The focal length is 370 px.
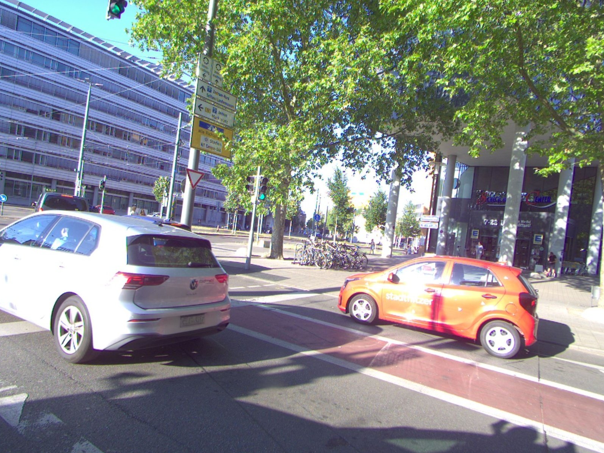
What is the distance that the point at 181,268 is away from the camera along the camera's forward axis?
3.70m

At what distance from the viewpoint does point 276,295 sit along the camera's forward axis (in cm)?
927

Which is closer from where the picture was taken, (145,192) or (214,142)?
(214,142)

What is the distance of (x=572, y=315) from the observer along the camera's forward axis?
11020 mm

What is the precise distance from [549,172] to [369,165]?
787 cm

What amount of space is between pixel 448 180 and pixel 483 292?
31.2 metres

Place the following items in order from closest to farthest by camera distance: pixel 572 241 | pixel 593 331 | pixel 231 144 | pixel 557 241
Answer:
1. pixel 593 331
2. pixel 231 144
3. pixel 557 241
4. pixel 572 241

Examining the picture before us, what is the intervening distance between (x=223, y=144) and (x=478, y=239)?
2770 cm

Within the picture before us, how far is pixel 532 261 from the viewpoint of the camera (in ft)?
98.1

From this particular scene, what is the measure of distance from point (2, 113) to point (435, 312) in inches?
2438

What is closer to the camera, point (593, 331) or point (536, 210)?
point (593, 331)

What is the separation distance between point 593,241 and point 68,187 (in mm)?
66096

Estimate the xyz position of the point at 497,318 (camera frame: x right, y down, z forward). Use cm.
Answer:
(317, 144, 598)

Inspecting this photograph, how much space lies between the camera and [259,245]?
89.9 feet

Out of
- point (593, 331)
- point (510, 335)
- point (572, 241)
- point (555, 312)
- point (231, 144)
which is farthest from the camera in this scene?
point (572, 241)

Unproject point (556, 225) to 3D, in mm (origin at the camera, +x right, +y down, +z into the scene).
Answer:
(18730, -69, 27329)

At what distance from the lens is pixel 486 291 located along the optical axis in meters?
6.17

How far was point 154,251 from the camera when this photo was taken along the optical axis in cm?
375

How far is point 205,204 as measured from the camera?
7873 centimetres

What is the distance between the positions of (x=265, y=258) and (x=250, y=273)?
5.11m

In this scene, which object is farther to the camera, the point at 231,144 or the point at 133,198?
the point at 133,198

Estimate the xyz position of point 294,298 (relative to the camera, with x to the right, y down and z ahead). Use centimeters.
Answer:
(-19, 171, 920)

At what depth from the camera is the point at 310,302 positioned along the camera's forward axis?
888 centimetres
